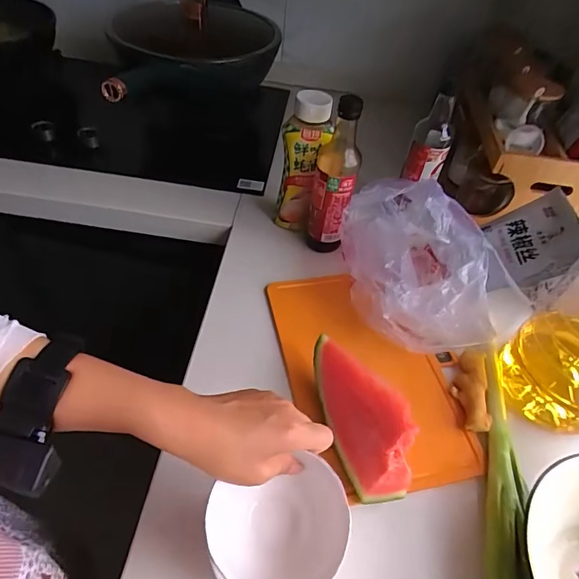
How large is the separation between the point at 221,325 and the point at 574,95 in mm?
743

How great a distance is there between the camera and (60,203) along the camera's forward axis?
2.456 feet

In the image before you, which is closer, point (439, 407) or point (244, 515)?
point (244, 515)

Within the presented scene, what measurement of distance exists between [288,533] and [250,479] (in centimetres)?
7.9

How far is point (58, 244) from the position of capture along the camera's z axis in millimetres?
816

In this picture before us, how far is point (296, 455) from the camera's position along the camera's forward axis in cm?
37.7

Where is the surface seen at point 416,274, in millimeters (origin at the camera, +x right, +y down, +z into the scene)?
(181, -21, 626)

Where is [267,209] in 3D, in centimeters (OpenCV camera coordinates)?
(-3.9, -14.4, 78.8)

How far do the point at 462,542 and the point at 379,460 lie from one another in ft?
0.463

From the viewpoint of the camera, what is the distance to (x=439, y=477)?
1.644ft

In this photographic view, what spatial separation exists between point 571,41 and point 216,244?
2.672 feet

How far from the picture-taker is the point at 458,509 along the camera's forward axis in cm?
48.6

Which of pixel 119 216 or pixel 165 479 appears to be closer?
pixel 165 479

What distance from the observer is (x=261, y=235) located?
74.7 cm

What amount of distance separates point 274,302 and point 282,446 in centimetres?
33.4

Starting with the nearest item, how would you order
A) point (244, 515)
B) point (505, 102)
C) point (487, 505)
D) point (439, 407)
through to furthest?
point (244, 515) < point (487, 505) < point (439, 407) < point (505, 102)

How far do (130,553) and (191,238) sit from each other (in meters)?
0.510

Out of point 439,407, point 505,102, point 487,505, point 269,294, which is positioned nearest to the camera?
point 487,505

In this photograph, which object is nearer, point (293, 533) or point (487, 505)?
point (293, 533)

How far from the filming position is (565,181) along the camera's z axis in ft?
2.337

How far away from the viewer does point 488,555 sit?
45.5cm

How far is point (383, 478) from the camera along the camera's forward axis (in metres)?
0.441

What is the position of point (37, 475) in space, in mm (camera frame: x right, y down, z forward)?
(-171, 126, 297)
